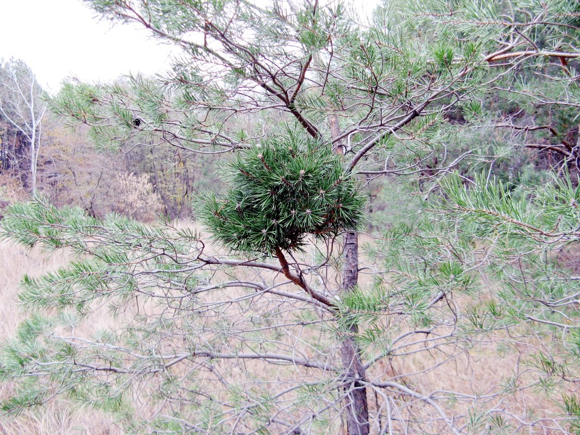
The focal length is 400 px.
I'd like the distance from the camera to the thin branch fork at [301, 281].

Looks like 125.5cm.

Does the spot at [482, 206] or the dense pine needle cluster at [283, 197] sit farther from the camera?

the dense pine needle cluster at [283, 197]

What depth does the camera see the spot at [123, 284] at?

Estimated at 122.7cm.

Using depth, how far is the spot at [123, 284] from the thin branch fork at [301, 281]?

Approximately 54.4cm.

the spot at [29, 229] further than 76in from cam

No.

